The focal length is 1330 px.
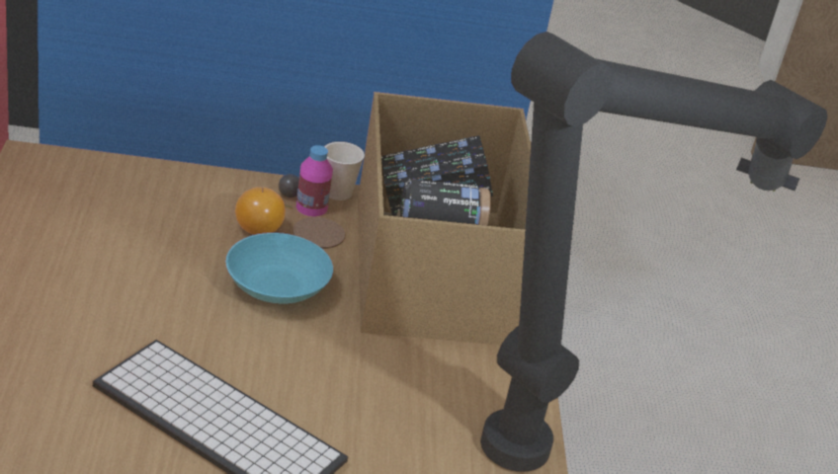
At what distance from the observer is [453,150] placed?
7.274 ft

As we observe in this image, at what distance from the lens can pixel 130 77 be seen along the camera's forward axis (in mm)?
2674

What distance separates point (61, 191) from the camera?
2.272m

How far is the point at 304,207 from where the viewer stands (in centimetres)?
231.9

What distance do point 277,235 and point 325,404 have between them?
14.46 inches

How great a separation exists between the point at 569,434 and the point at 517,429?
112.1cm

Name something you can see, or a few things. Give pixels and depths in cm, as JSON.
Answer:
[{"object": "jar", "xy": [445, 202], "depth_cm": 206.3}, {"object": "bottle", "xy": [314, 183], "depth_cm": 228.6}]

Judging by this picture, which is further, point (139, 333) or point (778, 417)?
point (778, 417)

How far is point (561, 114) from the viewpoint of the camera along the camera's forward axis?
1471 millimetres

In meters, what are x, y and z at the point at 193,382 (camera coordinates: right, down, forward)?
(-0.323, 0.209, 1.906)

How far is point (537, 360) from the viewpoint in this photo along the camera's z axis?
1786 mm

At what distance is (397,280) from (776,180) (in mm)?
580

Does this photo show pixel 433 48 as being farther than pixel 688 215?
No

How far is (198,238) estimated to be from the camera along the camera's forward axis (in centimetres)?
222.1

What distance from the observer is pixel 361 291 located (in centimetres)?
214.1

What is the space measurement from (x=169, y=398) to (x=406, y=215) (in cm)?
46.3

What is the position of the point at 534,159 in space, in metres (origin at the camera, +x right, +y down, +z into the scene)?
(0.135, -0.091, 1.567)

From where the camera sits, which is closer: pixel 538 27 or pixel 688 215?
pixel 538 27
